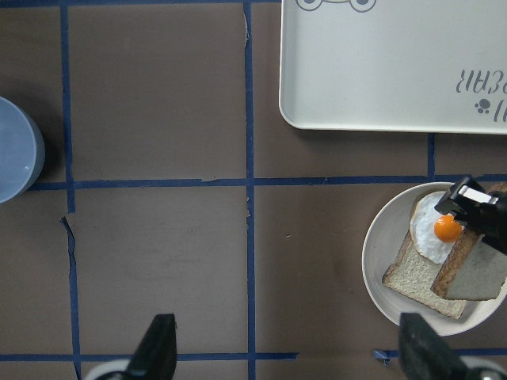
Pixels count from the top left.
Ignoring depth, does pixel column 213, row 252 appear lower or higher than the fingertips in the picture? higher
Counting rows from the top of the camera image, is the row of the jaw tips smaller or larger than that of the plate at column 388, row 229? larger
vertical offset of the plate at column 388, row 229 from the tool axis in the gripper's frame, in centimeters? 2.9 down
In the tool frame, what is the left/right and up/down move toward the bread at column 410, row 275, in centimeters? 18.9 right / 8.5 down
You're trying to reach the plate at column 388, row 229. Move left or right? right
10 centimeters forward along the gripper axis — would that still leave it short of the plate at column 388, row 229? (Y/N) Y
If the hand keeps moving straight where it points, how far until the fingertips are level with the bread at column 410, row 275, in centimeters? 30.9
